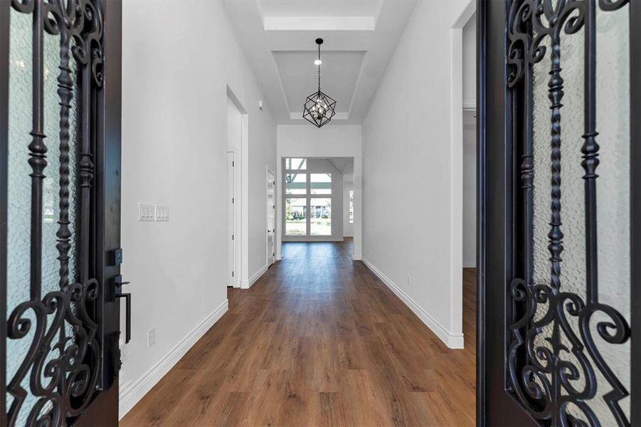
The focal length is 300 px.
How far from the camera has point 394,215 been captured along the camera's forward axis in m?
4.08

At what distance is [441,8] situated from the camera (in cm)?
259

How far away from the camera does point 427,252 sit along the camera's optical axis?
290 cm

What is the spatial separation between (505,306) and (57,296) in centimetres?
125

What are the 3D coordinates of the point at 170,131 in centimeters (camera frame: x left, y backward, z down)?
(106, -211, -58)

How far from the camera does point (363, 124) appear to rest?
668cm

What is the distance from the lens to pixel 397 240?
13.0 feet

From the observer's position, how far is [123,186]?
5.23 feet

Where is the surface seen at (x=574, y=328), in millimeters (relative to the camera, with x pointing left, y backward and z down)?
(-647, -762, 293)

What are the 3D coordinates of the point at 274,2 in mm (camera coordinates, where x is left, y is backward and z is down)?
(507, -3279, -2313)

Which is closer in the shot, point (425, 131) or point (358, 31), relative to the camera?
point (425, 131)

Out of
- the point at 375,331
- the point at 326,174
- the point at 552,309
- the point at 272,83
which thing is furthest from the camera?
the point at 326,174

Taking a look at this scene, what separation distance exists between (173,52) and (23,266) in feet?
6.33

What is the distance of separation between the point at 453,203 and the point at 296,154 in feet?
16.8

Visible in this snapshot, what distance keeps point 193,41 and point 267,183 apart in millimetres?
3428

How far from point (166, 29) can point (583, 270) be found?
8.51ft

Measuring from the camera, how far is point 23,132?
0.77 m

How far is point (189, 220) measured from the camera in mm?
2422

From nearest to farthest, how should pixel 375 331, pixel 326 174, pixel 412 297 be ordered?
pixel 375 331, pixel 412 297, pixel 326 174

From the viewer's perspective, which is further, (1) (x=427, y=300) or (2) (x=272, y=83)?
(2) (x=272, y=83)

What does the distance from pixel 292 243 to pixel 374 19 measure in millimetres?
9270

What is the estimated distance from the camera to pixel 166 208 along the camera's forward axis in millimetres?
2041
